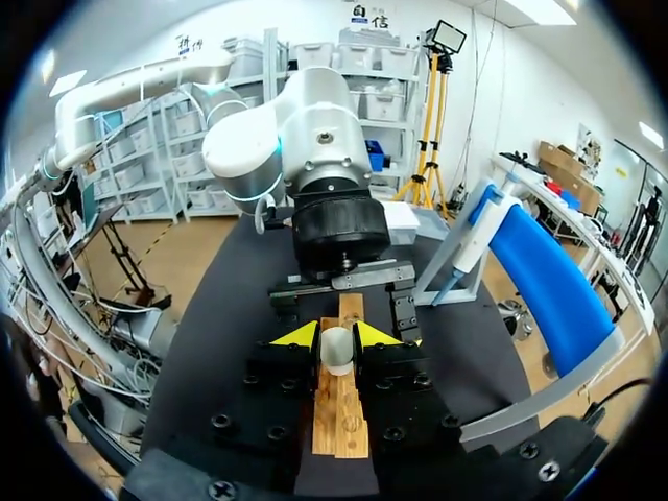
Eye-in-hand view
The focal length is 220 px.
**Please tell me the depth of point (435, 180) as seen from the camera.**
2257 mm

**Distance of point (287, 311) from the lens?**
186 mm

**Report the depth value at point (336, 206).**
130 mm

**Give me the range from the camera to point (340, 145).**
192 mm

